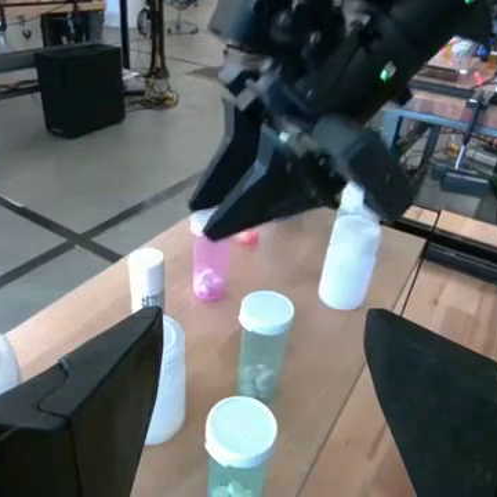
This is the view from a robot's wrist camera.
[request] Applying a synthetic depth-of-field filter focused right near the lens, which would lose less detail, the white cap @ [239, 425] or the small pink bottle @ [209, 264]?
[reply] the white cap
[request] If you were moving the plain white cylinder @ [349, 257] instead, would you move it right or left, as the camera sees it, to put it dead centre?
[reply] left
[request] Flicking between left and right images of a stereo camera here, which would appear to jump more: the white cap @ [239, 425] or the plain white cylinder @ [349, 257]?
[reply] the white cap
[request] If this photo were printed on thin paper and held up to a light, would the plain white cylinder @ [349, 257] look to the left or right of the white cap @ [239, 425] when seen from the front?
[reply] right
